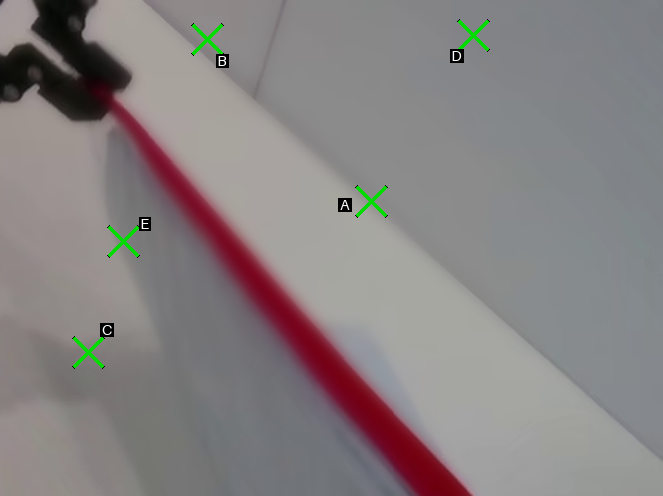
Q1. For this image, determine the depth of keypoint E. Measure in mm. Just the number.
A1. 443

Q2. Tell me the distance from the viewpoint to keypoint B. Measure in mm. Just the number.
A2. 666

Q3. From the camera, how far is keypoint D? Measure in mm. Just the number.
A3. 507

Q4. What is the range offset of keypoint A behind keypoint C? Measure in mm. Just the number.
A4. 186

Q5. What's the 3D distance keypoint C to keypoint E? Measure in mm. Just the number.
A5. 64

